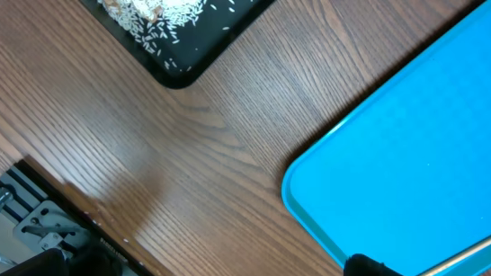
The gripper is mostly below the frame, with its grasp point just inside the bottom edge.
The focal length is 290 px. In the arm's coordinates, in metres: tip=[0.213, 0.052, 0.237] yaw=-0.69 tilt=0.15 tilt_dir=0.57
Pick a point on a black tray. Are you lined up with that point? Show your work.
Black tray: pixel (204, 40)
Spot straight below the gripper: (197, 123)
Offset right in the picture ≈ 0.008 m
Offset up in the picture ≈ 0.089 m
Picture right, in the arm's axes = (cos(yaw), sin(yaw)) = (cos(-0.69), sin(-0.69)) = (0.771, -0.637)
Picture up, in the arm's axes = (-sin(yaw), cos(yaw)) = (0.637, 0.771)
Move = offset right × picture right + offset up × picture up = 0.008 × (0.771, -0.637) + 0.089 × (0.637, 0.771) = (0.063, 0.064) m
Target = tip + move = (0.213, 0.052) + (0.063, 0.064) = (0.276, 0.116) m
Distance to move = √(0.063² + 0.064²) = 0.090 m
Lined up (within 0.02 m)? 0.090 ≥ 0.02, so no
